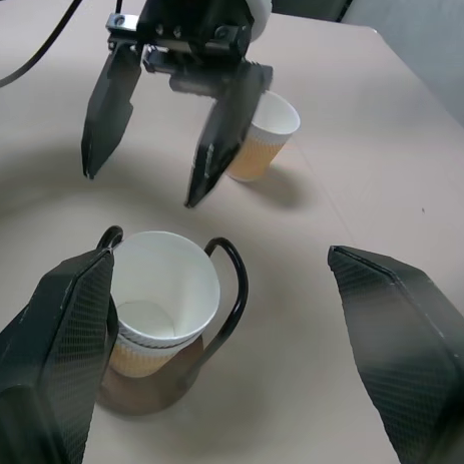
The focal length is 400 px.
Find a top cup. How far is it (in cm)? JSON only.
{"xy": [165, 289], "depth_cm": 28.2}
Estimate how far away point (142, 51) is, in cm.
23.9
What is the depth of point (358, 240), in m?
0.452
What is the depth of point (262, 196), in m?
0.452
